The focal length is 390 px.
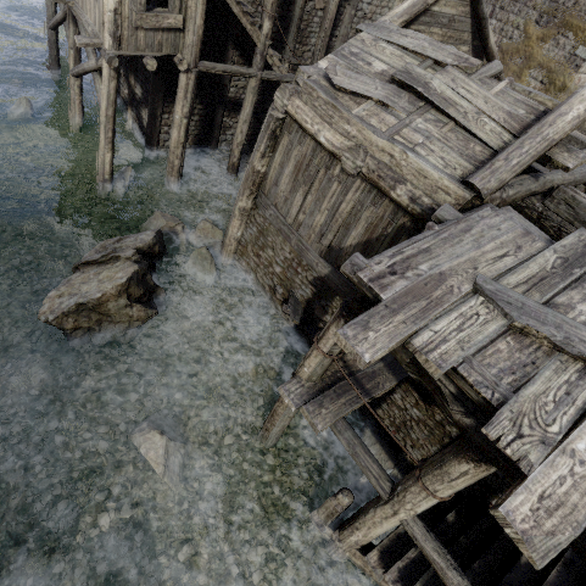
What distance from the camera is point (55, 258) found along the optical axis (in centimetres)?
1046

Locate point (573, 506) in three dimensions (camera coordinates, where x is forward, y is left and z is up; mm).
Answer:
(3403, -2270, -1730)

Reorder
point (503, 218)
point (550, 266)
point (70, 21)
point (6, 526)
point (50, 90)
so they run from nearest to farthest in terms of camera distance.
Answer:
point (550, 266), point (503, 218), point (6, 526), point (70, 21), point (50, 90)

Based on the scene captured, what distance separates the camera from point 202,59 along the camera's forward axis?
1341 cm

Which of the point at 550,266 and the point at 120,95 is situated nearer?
the point at 550,266

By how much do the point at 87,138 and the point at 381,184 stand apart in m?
13.3

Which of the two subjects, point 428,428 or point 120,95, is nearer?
point 428,428

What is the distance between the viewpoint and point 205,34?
508 inches

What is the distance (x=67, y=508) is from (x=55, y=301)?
4008 millimetres

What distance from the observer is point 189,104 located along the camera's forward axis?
1200cm

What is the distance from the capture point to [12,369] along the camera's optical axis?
8081 mm

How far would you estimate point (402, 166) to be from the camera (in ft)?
22.3

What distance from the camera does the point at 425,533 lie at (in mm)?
5573

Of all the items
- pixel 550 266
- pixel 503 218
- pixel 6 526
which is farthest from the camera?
pixel 6 526

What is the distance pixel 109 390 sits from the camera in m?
8.39

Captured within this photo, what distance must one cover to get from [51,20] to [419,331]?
19.6 metres

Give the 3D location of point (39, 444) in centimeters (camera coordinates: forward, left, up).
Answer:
(728, 488, -289)

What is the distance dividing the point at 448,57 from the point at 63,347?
10.2m

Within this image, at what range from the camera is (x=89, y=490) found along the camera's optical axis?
23.1ft

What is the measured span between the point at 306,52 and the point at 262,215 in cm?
931

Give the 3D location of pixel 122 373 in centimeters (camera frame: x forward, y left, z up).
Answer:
(873, 392, -182)

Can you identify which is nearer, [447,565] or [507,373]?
[507,373]

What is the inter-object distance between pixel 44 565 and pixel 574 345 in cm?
817
